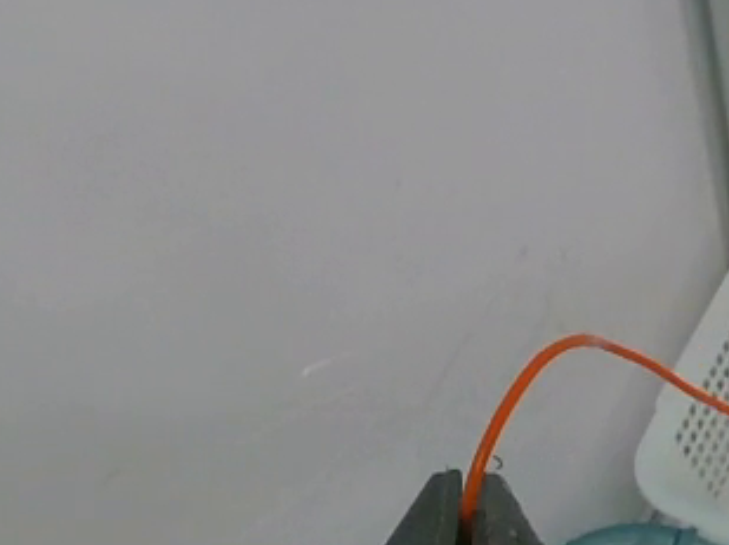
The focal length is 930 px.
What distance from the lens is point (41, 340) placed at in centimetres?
28.9

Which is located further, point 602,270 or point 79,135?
point 602,270

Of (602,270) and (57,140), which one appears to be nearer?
(57,140)

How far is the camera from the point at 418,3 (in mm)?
379

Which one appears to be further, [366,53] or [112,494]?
[366,53]

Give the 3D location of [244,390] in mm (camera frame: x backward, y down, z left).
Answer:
(-355, 45, 48)

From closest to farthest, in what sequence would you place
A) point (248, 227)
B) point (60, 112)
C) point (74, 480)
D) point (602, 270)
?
point (60, 112) < point (74, 480) < point (248, 227) < point (602, 270)

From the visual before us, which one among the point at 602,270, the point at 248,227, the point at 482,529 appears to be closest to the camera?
the point at 482,529

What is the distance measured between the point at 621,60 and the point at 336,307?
0.759 feet

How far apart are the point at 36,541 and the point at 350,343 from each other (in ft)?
0.478

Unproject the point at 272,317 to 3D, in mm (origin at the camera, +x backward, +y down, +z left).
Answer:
(-357, 18, 37)

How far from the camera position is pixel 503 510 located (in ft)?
0.389

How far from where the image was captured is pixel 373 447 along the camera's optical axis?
422 mm

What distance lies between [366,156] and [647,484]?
28.7 centimetres

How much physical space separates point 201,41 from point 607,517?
432 millimetres

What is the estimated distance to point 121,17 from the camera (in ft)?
0.943

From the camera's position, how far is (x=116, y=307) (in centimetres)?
30.6

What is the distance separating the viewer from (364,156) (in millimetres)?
375

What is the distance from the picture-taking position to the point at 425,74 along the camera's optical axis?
0.390 metres

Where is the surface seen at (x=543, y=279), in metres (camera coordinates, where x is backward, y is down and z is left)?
(-0.498, 0.004, -0.094)

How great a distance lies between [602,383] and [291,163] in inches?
12.38

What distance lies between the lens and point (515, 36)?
42.9 cm

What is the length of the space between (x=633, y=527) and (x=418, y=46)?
32.5cm
